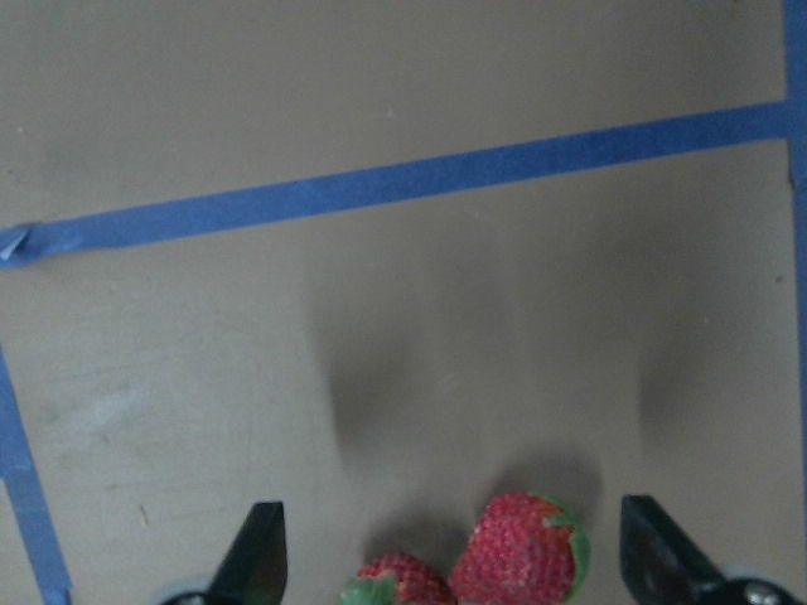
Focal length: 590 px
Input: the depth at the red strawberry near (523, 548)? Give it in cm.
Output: 15.7
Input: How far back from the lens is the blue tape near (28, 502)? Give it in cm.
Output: 17.2
